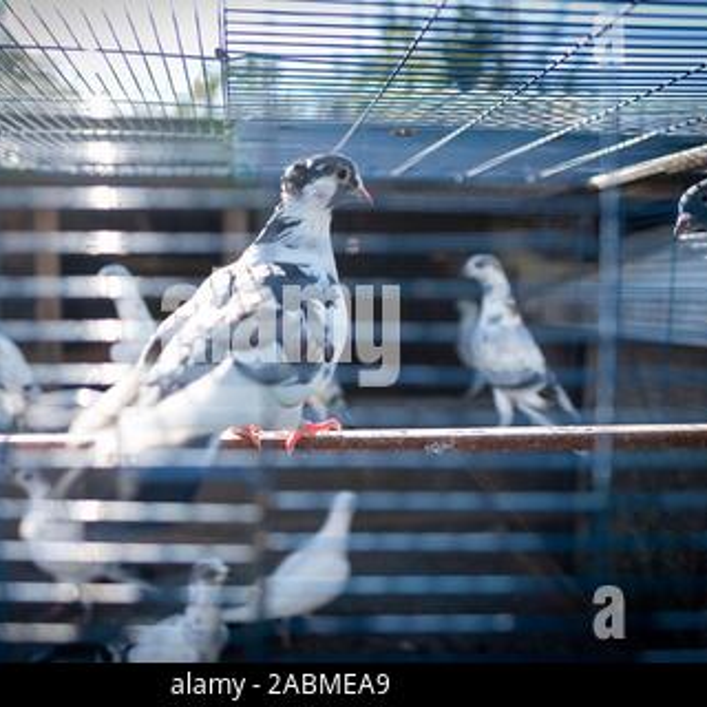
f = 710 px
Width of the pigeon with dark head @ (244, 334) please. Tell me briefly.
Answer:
The pigeon with dark head @ (244, 334): about 0.155 metres.
